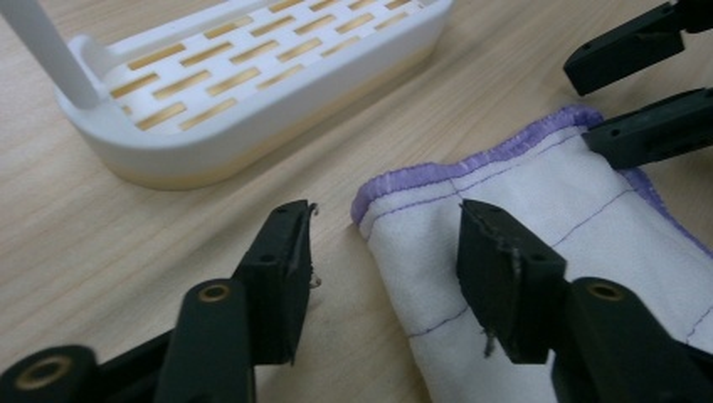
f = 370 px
In the real scene, the surface at x=456, y=311 and the surface at x=543, y=276 are separated by 1.2 inches, point to point.
Of the surface at x=422, y=370 and the surface at x=543, y=276, the lower depth value goes to the surface at x=543, y=276.
Comparing the surface at x=313, y=155 with the surface at x=567, y=363, the nearer to the camera is the surface at x=567, y=363.
